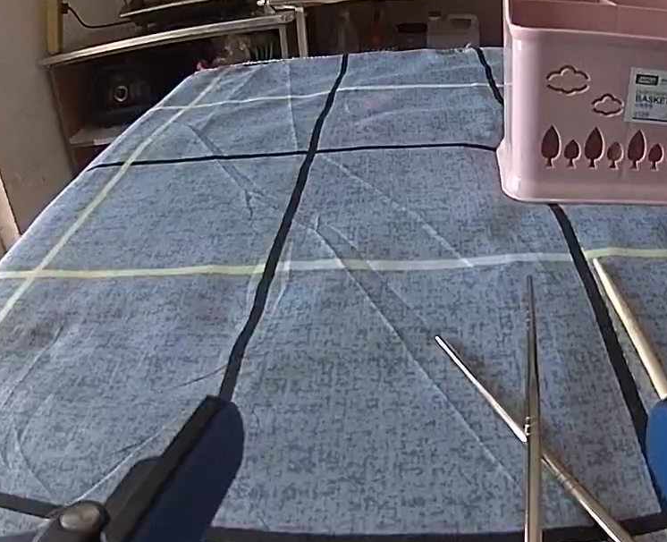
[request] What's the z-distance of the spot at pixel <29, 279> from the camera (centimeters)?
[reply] That's 31.7 centimeters.
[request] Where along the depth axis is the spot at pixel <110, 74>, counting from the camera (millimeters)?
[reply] Its depth is about 1444 millimeters.
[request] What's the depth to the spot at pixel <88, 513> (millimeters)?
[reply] The spot at pixel <88, 513> sits about 72 millimeters away.
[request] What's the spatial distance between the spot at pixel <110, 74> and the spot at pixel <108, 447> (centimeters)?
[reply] I get 150.5 centimeters.
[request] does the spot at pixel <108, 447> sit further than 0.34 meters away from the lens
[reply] No
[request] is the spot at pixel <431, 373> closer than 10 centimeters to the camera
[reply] No
